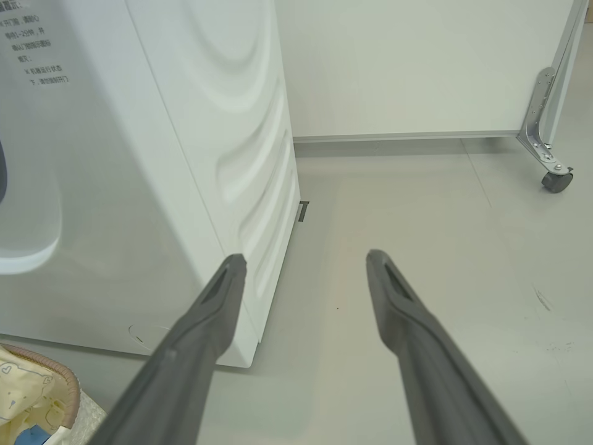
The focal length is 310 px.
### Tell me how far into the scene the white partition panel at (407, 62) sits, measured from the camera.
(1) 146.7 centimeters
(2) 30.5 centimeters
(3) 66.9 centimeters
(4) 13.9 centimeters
(3) 66.9 centimeters

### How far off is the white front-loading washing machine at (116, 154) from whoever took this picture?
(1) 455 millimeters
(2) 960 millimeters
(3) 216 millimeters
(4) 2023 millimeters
(3) 216 millimeters

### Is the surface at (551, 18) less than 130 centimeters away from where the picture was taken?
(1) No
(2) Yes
(2) Yes

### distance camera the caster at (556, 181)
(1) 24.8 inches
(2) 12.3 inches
(1) 24.8 inches

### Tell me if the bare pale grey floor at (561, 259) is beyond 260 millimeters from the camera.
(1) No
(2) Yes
(2) Yes

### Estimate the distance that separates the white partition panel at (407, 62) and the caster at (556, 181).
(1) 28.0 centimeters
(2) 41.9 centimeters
(2) 41.9 centimeters

